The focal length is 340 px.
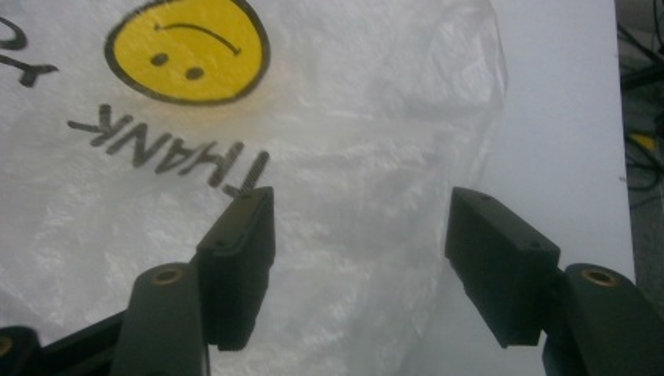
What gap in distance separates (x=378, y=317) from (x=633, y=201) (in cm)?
124.0

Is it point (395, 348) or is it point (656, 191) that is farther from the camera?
point (656, 191)

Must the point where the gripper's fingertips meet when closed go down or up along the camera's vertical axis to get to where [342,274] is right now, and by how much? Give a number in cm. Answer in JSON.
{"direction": "down", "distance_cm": 3.7}

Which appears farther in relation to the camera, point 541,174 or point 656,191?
point 656,191

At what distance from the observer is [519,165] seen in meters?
0.200

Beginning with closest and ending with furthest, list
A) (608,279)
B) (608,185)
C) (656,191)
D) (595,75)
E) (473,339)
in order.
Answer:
(608,279), (473,339), (608,185), (595,75), (656,191)

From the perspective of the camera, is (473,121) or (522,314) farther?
(473,121)

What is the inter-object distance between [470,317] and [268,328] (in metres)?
0.091

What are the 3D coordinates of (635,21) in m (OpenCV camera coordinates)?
(1.260, -0.693, 1.410)

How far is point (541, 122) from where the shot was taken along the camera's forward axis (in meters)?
0.218

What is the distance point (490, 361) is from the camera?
0.468 ft

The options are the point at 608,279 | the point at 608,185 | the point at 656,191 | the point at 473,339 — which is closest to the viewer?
the point at 608,279

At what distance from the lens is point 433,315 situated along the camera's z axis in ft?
0.506

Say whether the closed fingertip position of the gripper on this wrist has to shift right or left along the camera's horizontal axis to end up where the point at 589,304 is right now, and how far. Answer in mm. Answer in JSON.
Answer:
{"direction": "right", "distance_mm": 35}

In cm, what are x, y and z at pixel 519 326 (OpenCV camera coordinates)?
(3.9, 2.9, 7.1)

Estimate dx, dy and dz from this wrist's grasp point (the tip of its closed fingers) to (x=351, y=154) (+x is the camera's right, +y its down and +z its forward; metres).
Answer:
(0.003, -0.027, 0.093)

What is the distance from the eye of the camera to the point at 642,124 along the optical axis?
1160 millimetres

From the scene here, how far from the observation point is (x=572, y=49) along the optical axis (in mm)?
259

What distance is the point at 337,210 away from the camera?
7.52 inches

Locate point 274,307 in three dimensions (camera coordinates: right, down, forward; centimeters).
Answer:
(-2.6, 5.5, 15.5)

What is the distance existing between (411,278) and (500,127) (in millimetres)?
119

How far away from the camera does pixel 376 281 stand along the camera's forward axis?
0.165m

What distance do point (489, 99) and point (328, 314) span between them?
6.68 inches

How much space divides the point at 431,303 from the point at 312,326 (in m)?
0.056

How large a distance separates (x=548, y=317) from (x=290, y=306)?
0.113 meters

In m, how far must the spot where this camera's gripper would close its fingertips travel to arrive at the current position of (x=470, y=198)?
0.036

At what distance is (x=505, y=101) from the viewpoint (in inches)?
9.01
